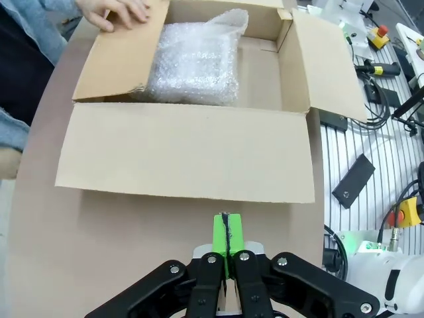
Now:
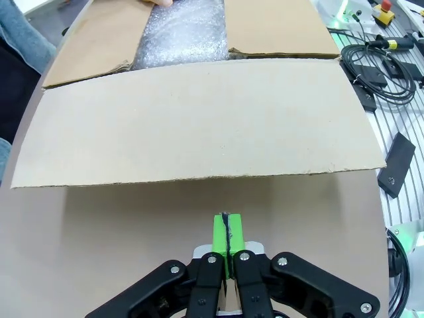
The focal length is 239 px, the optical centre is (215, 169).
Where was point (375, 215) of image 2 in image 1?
[317, 224]
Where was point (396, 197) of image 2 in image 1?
[348, 208]
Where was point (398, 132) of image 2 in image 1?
[362, 153]
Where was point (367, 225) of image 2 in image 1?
[309, 231]
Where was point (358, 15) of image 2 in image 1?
[352, 37]
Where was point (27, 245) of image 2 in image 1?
[47, 220]
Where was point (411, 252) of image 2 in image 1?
[352, 255]
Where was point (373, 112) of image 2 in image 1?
[343, 132]
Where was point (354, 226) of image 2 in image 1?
[298, 230]
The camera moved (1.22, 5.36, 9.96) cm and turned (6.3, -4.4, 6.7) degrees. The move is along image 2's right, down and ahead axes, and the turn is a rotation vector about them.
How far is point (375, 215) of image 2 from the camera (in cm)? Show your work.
Same point in image 1: (317, 224)
Lens distortion: too large to triangulate
Estimated depth ≈ 25.1 cm
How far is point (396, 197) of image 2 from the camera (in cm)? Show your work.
Same point in image 1: (348, 208)
Lens distortion: too large to triangulate
Estimated depth ≈ 38.2 cm
